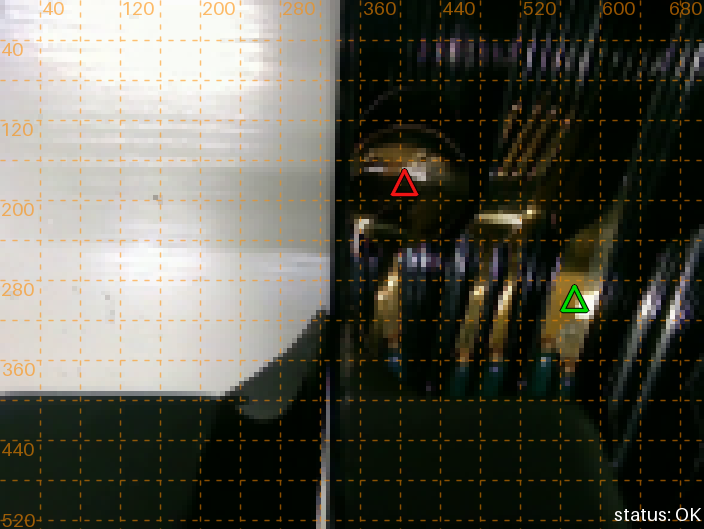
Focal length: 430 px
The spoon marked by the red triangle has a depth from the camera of 149 mm.
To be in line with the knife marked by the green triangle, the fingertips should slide 102 mm right.
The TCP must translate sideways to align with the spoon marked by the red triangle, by 24 mm right.
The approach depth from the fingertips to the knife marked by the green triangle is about 26 mm.
